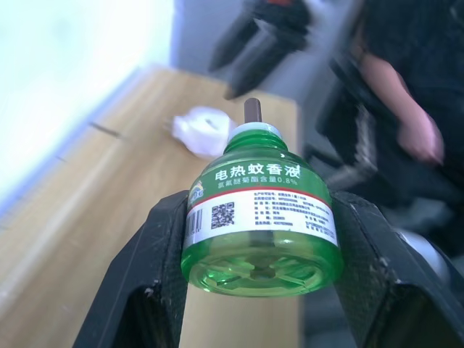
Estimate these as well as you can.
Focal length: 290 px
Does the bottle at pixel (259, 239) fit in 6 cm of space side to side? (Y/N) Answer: Y.
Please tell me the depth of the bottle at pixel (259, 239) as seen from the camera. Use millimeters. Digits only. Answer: 62
